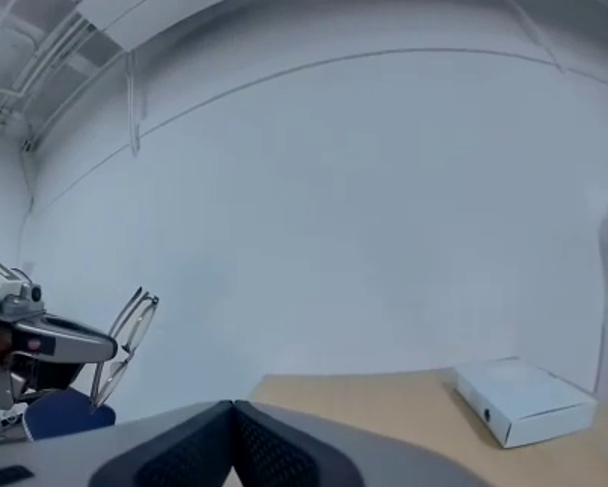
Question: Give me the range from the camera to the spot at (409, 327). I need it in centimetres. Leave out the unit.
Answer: 78.2

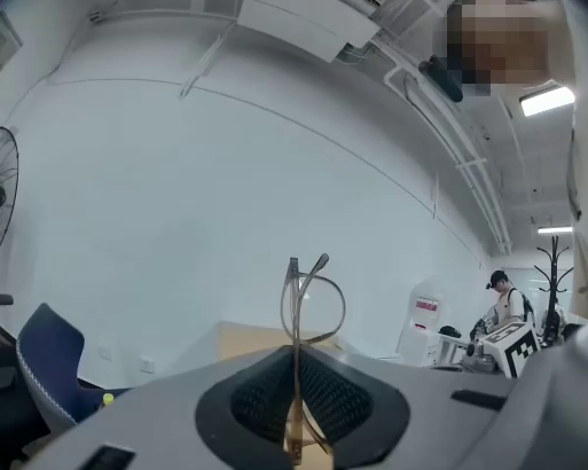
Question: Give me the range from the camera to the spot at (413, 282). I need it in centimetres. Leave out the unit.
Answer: 145.4

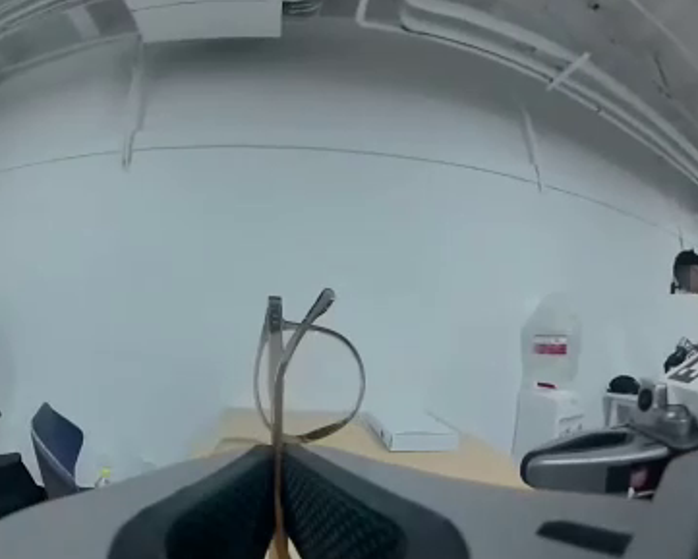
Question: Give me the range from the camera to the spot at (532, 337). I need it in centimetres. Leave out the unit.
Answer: 157.6

